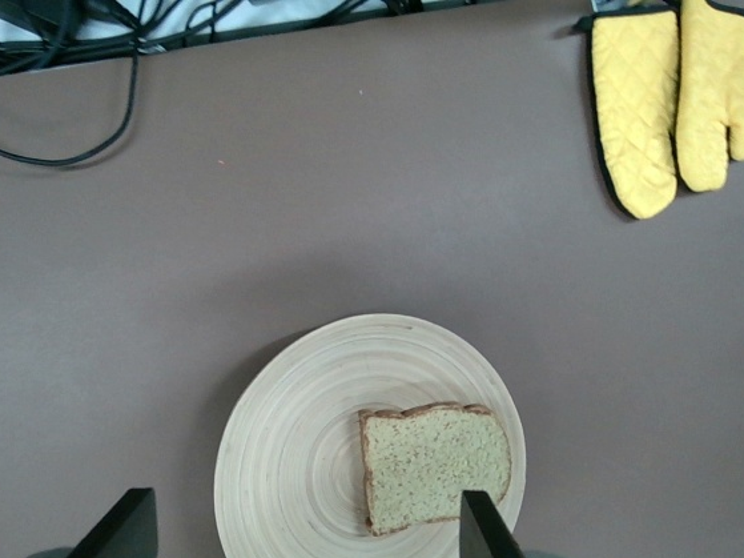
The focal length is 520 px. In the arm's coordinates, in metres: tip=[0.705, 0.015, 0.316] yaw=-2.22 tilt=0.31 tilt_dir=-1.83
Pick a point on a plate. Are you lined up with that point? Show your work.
Plate: at (298, 454)
Where the gripper would land: (235, 412)
Gap right in the image ≈ 0.058 m
Gap up in the image ≈ -0.045 m
Image right, in the arm's axes = (cos(yaw), sin(yaw)) = (cos(-2.22), sin(-2.22)) = (-0.605, -0.797)
Image up, in the arm's axes = (-sin(yaw), cos(yaw)) = (0.797, -0.605)
Move = gap right * image right + gap up * image up = 0.058 * (-0.605, -0.797) + (-0.045) * (0.797, -0.605) = (-0.071, -0.019) m
Goal = tip + move = (0.705, 0.015) + (-0.071, -0.019) = (0.634, -0.004) m
Distance to move = sqrt((-0.071)^2 + (-0.019)^2) = 0.073 m
Lined up (within 0.02 m)? 0.073 >= 0.02, so no
